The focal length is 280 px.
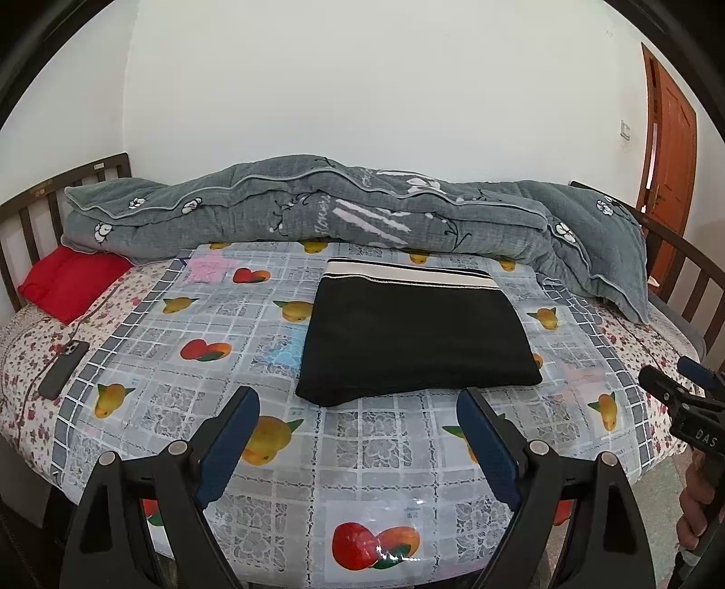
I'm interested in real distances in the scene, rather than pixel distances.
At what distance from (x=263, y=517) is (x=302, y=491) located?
0.05 metres

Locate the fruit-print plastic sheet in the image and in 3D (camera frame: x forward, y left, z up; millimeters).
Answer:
[372, 449], at (267, -15, -140)

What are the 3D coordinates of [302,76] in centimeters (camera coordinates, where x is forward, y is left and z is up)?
(63.5, 17.7, 75.4)

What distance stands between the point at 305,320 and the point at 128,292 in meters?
0.45

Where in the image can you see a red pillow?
(68, 281)

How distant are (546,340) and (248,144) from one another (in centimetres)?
100.5

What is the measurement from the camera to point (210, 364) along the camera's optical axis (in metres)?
0.34

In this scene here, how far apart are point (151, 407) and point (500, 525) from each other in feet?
1.39

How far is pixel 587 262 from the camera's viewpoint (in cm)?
57.9

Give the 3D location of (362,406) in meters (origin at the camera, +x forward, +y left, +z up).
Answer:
(0.313, -0.005, -0.107)

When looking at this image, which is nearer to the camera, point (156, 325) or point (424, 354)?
point (424, 354)

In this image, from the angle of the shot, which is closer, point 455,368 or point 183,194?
point 455,368

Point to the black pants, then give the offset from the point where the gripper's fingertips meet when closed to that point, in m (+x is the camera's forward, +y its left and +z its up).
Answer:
(417,338), offset (0.245, -0.081, 0.002)

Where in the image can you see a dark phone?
(64, 369)

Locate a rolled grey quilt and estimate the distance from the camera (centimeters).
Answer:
(345, 218), 59.3 centimeters

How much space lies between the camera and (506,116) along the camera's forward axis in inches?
27.04

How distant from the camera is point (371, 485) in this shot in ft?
0.77

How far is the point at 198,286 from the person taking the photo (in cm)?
51.3

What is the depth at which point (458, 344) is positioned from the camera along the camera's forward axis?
1.209 feet

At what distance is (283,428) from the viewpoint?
278mm

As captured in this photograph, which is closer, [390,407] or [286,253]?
[390,407]

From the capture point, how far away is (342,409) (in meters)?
0.31
